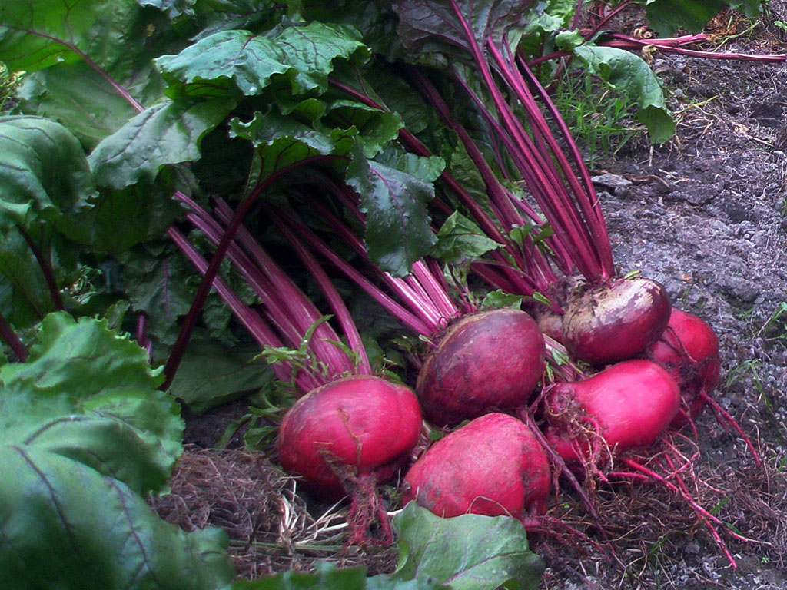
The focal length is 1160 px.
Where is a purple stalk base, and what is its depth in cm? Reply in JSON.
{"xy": [216, 266], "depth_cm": 79.4}
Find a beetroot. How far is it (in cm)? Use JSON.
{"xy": [483, 471], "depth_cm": 72.7}
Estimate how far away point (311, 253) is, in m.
0.891
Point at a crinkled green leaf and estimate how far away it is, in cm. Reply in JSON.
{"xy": [154, 141], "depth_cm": 76.0}
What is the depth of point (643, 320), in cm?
80.1
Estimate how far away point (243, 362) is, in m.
0.860
